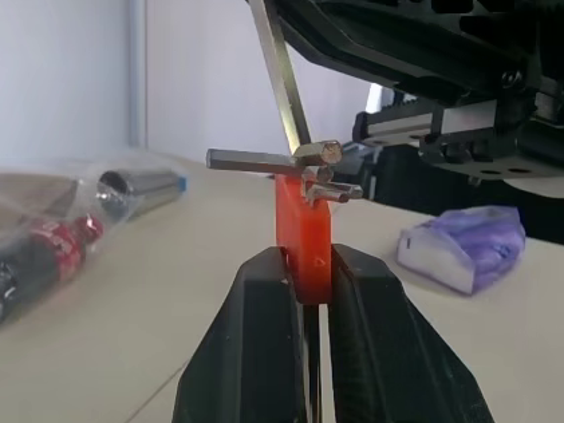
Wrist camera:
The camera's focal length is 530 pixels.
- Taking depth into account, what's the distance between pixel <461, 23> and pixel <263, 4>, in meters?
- 0.043 m
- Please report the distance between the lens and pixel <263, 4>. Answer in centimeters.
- 9.1 cm
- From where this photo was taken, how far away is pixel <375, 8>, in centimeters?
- 9.5 cm
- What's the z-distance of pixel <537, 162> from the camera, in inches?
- 5.0 in
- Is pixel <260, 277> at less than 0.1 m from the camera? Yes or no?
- yes
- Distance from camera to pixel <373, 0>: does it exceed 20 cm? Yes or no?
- no
